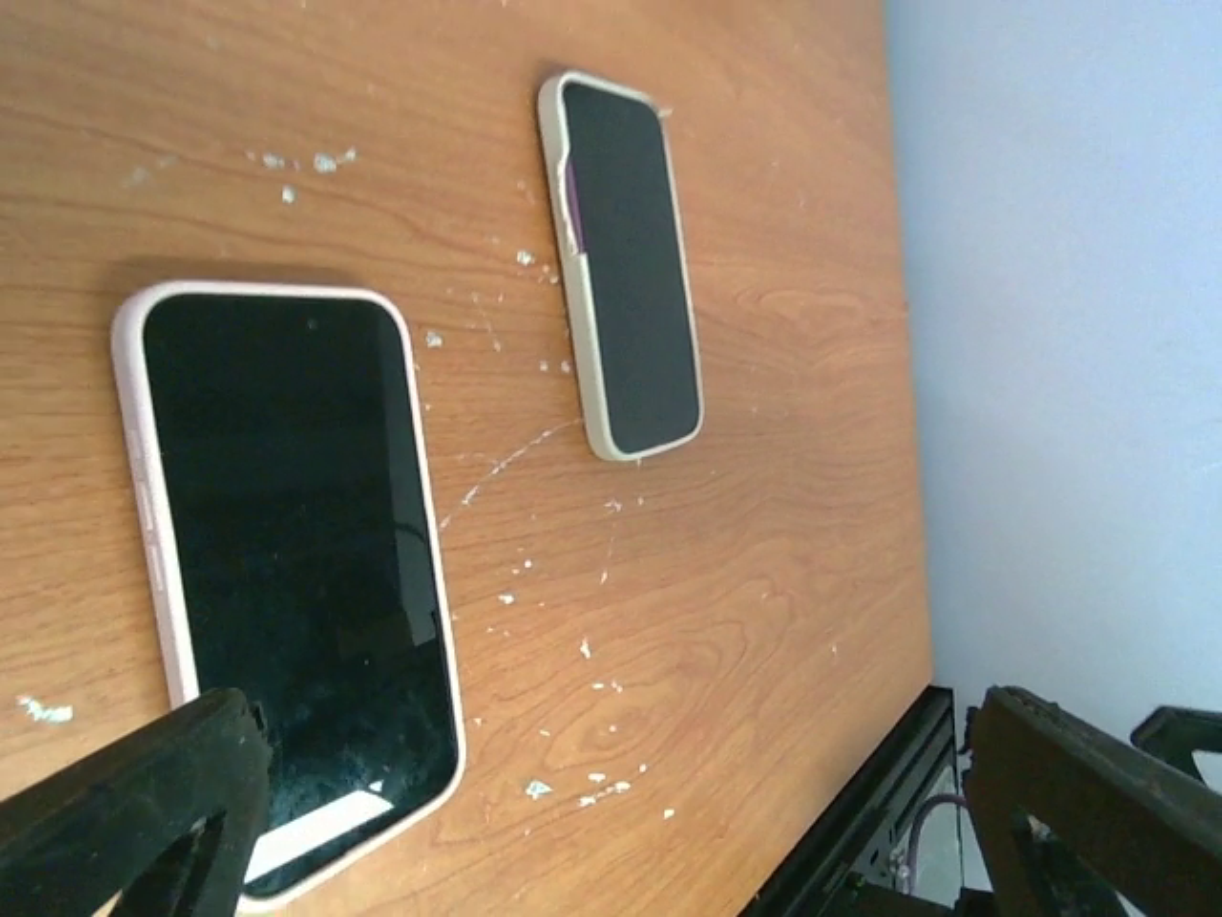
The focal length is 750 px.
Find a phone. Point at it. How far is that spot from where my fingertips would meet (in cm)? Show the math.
Where the fingertips would meet: at (615, 734), depth ≈ 9.5 cm
Phone: at (270, 402), depth ≈ 18.5 cm
Forward = object depth - fingertip depth = 18.5 - 9.5 = 9.0 cm
Right of the fingertips ≈ -8.4 cm
Down from the fingertips ≈ -4.9 cm
Distance = √(forward² + right² + down²) = √(9.0² + (-8.4)² + (-4.9)²) = 13.3 cm
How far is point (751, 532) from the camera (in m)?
0.407
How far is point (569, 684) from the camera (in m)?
0.285
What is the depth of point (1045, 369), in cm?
63.3
